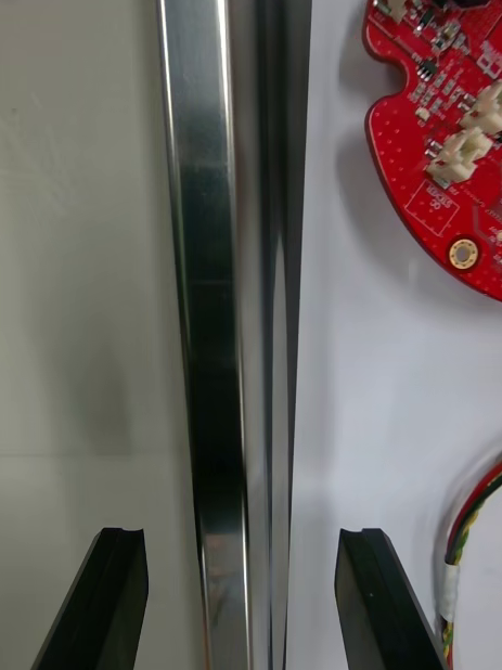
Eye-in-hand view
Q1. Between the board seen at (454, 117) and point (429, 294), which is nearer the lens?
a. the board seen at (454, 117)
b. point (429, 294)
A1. a

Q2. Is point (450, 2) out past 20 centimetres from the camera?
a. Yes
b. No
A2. b

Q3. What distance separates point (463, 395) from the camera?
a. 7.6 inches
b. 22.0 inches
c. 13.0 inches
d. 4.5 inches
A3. d

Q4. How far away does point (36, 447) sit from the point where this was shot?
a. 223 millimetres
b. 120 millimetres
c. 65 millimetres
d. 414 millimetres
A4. b

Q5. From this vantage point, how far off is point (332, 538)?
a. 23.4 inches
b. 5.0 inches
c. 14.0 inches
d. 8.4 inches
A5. b

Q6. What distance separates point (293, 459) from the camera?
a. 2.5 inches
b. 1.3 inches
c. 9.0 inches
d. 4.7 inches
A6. d

